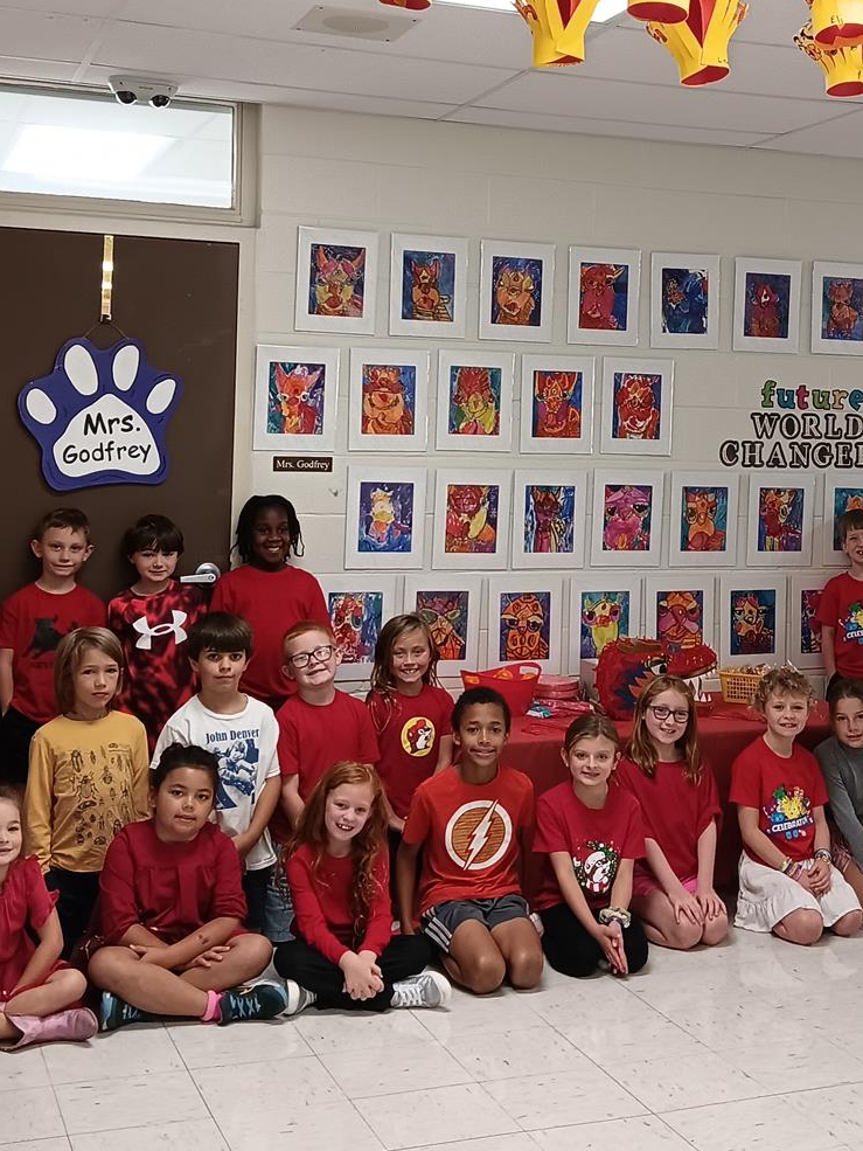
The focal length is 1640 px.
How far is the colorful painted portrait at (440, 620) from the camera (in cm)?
574.2
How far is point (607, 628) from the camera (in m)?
6.01
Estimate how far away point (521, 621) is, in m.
5.88
